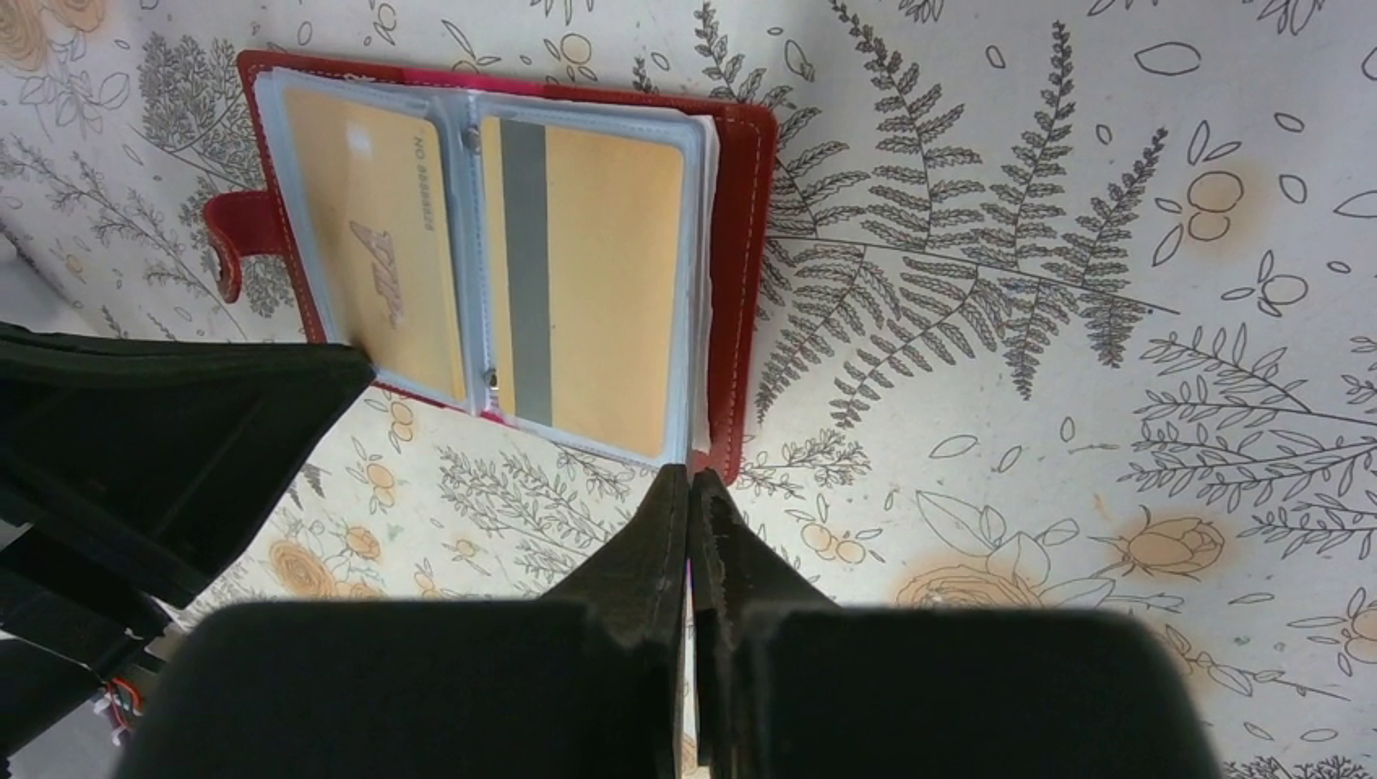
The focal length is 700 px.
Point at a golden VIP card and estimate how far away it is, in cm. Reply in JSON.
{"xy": [371, 166], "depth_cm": 19.1}
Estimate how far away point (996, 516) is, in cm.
18.1
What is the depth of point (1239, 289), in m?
0.139
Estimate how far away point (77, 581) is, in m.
0.159
